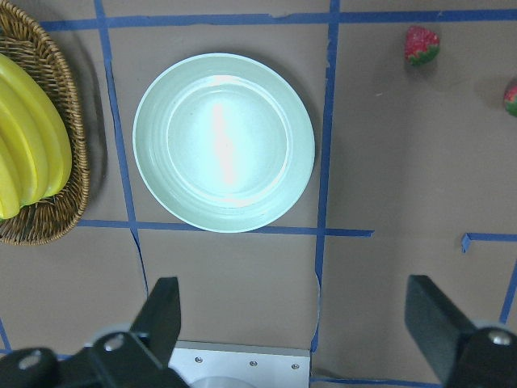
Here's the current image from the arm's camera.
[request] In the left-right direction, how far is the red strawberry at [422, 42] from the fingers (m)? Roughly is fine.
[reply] It comes to 0.13 meters right.
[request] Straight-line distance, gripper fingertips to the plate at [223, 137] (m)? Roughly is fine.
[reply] That's about 0.28 meters.
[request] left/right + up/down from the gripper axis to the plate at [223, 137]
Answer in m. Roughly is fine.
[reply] Go 0.06 meters left and 0.05 meters up.
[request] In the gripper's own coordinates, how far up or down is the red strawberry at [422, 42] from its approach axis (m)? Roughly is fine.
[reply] Go 0.13 meters up.
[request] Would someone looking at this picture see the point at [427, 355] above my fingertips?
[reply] No.
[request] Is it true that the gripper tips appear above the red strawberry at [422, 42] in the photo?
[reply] No.
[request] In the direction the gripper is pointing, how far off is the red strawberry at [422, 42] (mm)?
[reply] Still 221 millimeters.
